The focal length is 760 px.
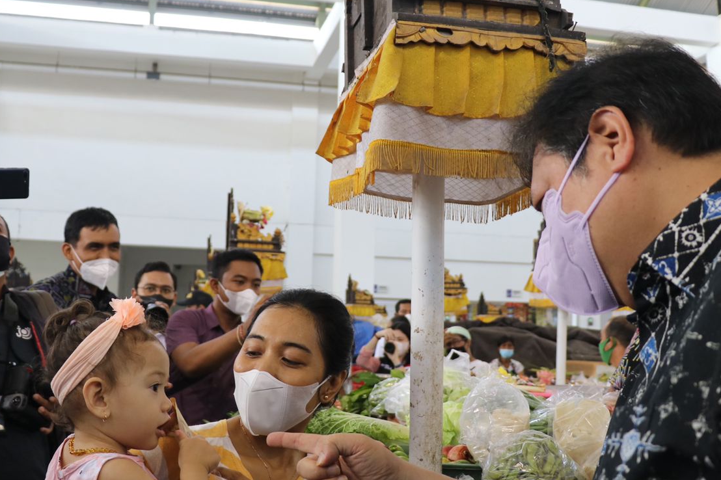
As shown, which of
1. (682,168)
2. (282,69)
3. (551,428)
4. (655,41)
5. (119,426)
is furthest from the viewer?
(282,69)

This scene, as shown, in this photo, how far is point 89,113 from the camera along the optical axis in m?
12.9

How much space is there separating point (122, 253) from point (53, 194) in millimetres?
1790

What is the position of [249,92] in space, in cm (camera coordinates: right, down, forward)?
(-200, -266, 1360)

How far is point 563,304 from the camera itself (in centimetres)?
130

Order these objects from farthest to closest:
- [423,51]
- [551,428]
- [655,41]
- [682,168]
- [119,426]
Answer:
[551,428] → [423,51] → [119,426] → [655,41] → [682,168]

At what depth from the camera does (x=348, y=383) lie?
4.33 metres

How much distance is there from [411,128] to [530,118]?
2.98 feet

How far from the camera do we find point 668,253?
3.23 ft

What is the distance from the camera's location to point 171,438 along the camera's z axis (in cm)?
172

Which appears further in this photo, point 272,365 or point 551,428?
point 551,428

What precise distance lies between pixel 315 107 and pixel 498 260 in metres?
4.50

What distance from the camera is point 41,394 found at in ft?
7.41

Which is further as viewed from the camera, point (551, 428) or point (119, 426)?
point (551, 428)

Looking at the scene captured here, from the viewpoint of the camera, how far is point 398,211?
2.87 meters

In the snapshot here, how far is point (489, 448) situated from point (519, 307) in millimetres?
9156

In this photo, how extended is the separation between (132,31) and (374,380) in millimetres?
9530

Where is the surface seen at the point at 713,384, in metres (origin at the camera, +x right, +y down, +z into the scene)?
(0.39, 0.16, 0.83)

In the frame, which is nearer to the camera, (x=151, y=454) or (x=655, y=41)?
(x=655, y=41)

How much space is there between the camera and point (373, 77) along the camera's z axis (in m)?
2.17

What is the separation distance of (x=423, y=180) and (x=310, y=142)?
11.3 meters

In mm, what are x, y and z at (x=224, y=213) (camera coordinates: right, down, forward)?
(-2346, -459, 13114)

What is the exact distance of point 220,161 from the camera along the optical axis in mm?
13322
